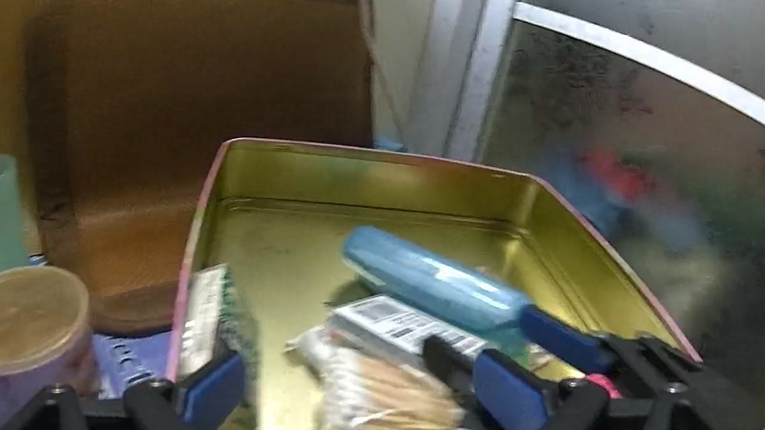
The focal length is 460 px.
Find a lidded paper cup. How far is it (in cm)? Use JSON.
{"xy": [23, 326], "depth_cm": 17.8}
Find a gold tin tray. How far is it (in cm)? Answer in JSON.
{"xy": [557, 222], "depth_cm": 39.9}
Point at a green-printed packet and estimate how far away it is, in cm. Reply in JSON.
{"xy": [219, 314], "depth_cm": 20.7}
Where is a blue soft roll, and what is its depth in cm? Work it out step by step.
Location: (428, 277)
Edges: (426, 313), (452, 260)
Apparent size = sqrt((452 - 426)^2 + (313 - 260)^2) = 59 px
Real size ≈ 3.7 cm
Distance from the camera = focal length * real size / apparent size = 460 * 3.7 / 59 = 28.8 cm
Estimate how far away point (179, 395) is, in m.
0.104
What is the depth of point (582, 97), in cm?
46.4
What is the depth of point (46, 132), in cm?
30.1
